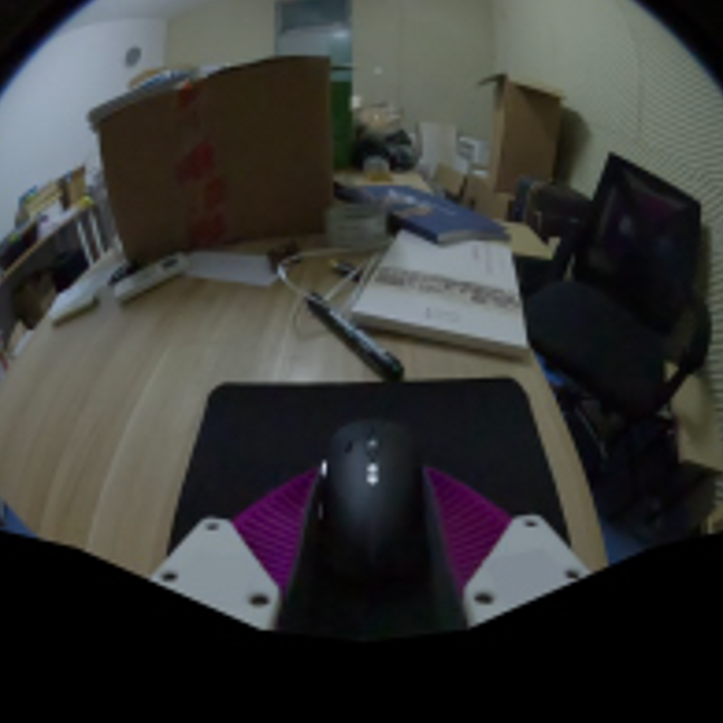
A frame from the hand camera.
Question: From the camera, how far is the spot at pixel (569, 305) (cm)? Answer in a sentence.
Answer: The depth at the spot at pixel (569, 305) is 86.5 cm.

Question: From the camera, how far is the spot at pixel (361, 376) (cm)? Answer in a sentence.
Answer: The depth at the spot at pixel (361, 376) is 27.5 cm.

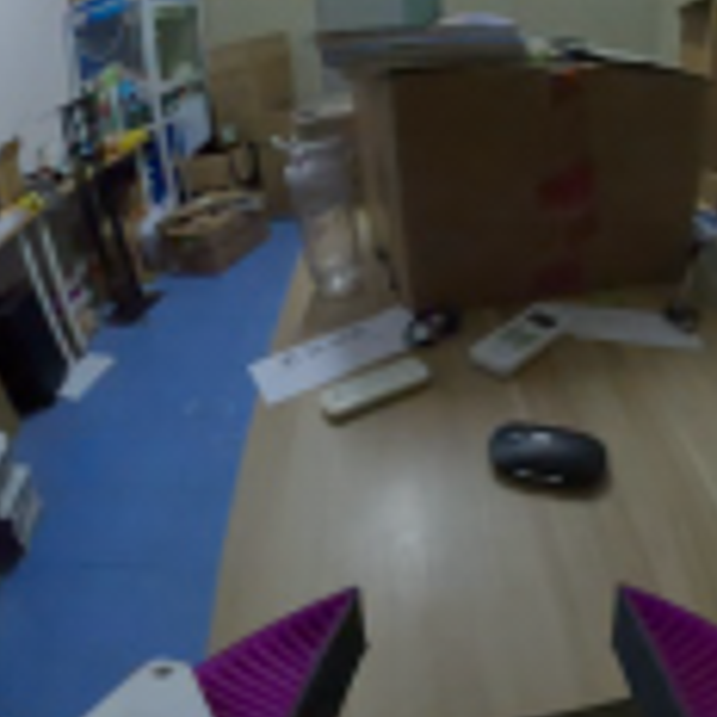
Question: From the camera, how far is the spot at pixel (367, 676) (cm)? Answer in a sentence.
Answer: The depth at the spot at pixel (367, 676) is 32.1 cm.

Question: From the camera, how far is the spot at pixel (89, 89) (cm)? Answer in a sentence.
Answer: The depth at the spot at pixel (89, 89) is 285.1 cm.

